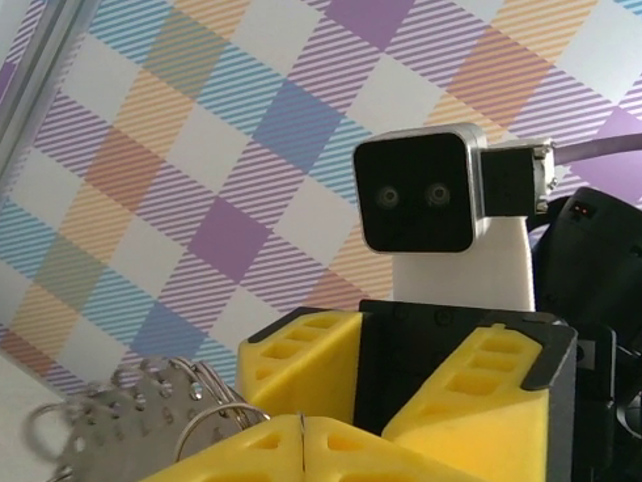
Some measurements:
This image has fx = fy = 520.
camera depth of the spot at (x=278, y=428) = 3.3 in
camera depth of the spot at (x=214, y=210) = 27.2 in
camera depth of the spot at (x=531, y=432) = 4.1 in
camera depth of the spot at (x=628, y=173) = 24.4 in
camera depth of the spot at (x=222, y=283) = 27.7 in
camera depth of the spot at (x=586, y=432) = 6.9 in
